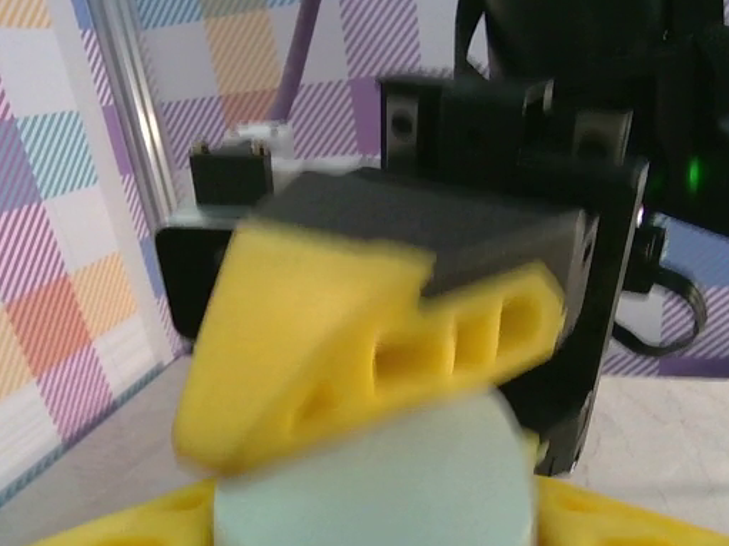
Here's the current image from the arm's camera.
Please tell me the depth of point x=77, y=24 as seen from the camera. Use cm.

Close to 68.6 cm.

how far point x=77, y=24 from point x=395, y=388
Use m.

They're about 0.766 m apart.

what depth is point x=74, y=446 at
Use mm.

615 mm.

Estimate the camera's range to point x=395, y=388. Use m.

Depth: 0.079 m.

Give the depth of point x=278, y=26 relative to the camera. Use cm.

Maybe 67.2 cm.

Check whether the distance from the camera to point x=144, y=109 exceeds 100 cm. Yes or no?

No

